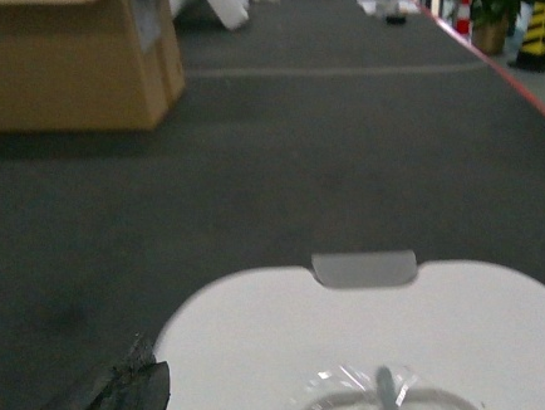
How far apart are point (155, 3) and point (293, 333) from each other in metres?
0.882

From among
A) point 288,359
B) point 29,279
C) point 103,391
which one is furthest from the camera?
point 29,279

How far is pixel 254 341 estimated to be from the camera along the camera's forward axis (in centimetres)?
26.5

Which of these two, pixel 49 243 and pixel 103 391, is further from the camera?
pixel 49 243

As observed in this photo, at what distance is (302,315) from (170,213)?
46.9 centimetres

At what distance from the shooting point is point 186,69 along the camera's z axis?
1.303m

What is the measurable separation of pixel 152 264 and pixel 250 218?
0.147m

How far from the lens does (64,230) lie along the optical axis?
694 millimetres

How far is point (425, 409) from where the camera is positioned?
22.0cm

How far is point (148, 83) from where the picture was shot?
955 mm

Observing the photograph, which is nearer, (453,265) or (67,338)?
(453,265)

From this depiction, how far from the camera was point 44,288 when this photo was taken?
59.1 cm

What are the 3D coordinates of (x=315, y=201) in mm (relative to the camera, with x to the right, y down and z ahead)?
(62, -4, 724)

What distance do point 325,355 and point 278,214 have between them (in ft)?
1.477

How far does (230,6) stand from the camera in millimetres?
1656

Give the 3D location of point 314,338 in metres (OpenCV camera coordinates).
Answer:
(0.022, 0.071, 0.263)

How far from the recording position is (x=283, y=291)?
0.296 m

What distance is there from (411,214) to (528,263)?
16.7cm

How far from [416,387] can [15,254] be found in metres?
0.569

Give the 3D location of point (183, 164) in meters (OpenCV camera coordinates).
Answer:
(-0.141, -0.065, 0.849)

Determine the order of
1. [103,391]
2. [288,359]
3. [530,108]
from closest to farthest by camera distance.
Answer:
[103,391] → [288,359] → [530,108]

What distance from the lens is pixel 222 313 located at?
28.5 cm

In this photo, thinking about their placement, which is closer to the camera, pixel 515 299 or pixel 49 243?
pixel 515 299
